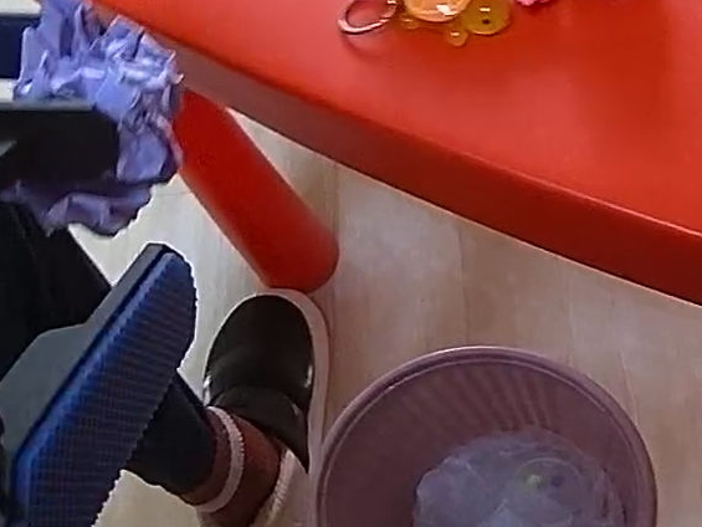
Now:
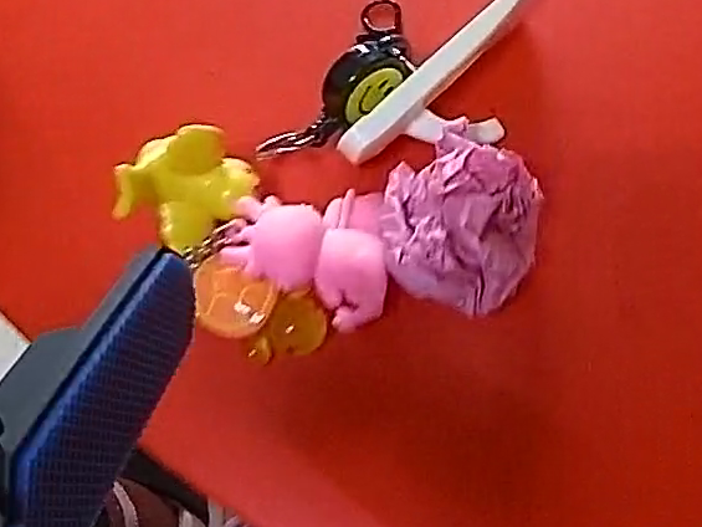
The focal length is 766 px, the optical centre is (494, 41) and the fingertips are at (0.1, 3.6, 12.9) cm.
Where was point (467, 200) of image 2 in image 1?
out of view
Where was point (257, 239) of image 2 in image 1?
out of view
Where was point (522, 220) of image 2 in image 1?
out of view
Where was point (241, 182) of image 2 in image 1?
out of view
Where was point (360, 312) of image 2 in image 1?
out of view
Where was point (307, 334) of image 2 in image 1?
[497, 14]
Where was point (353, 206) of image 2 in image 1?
out of view
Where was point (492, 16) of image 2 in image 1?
out of view
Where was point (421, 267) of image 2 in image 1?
out of view
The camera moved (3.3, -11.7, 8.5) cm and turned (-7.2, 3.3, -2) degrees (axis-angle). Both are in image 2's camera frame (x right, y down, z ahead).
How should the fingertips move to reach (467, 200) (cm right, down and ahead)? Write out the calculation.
Match in image 1: out of view, so can't triangulate
Estimated depth ≈ 16.9 cm
Right of the camera = (x − centre x) × depth ÷ focal length = (467 − 494) × 16.9 ÷ 766 = -0.6 cm
Down from the camera = (y − centre y) × depth ÷ focal length = (200 − 41) × 16.9 ÷ 766 = 3.5 cm
Offset = (right, down, depth) − fingertips = (-0.6, 3.5, 16.9) − (0.1, 3.6, 12.9) = (-0.7, -0.1, 4.0) cm
Between the fingers? no
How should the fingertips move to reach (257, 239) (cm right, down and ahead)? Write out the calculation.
Match in image 1: out of view, so can't triangulate
Estimated depth ≈ 18.2 cm
Right of the camera ≈ -6.0 cm
Down from the camera ≈ 5.0 cm
Offset = (right, down, depth) − fingertips = (-6.0, 5.0, 18.2) − (0.1, 3.6, 12.9) = (-6.1, 1.4, 5.3) cm
Between the fingers? no
